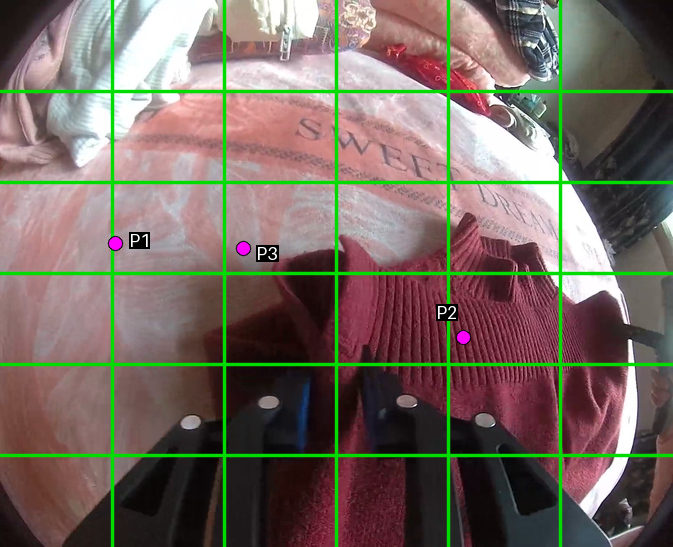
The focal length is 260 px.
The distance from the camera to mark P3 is 15.4cm.
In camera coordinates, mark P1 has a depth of 13.2cm.
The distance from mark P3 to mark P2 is 15.3cm.
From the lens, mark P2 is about 15.2cm away.
